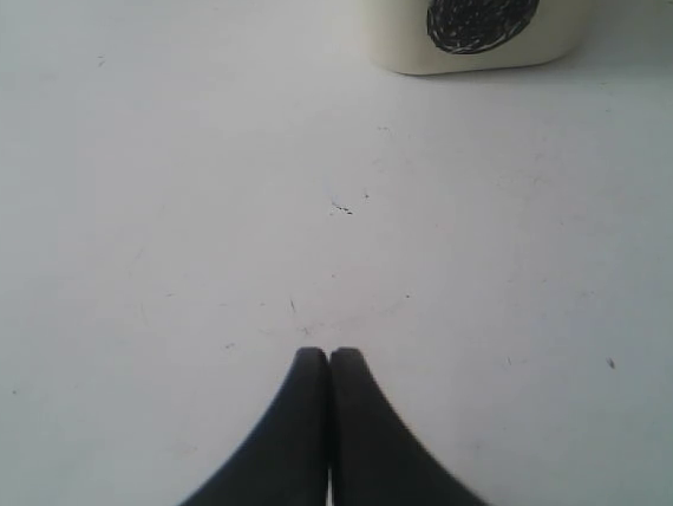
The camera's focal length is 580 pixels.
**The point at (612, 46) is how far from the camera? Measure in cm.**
42 centimeters

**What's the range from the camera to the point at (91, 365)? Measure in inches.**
10 inches

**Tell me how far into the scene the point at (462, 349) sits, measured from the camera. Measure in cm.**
26 centimeters

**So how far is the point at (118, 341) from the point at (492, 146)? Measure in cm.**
24 centimeters

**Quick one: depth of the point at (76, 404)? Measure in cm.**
25 centimeters

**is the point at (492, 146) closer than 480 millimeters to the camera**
Yep

